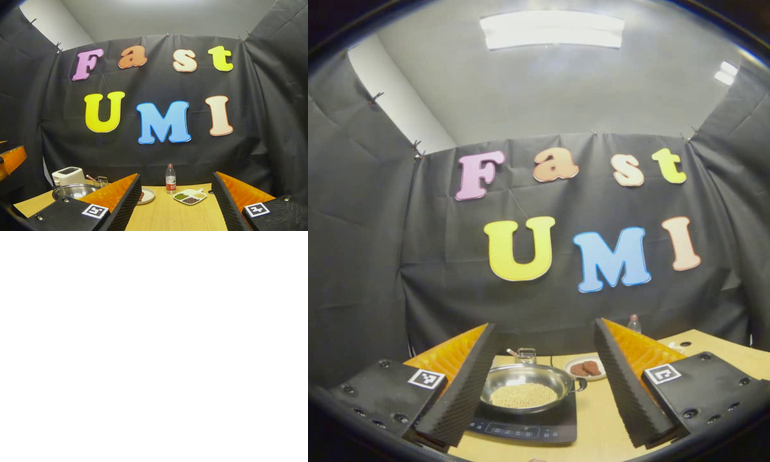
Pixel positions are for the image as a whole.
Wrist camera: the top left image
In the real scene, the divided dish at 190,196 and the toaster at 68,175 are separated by 0.705 meters, point to point.
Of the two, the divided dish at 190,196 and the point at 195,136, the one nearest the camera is the divided dish at 190,196.
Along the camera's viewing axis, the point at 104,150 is 0.946 meters out.
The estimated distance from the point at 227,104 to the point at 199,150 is 0.401 meters.
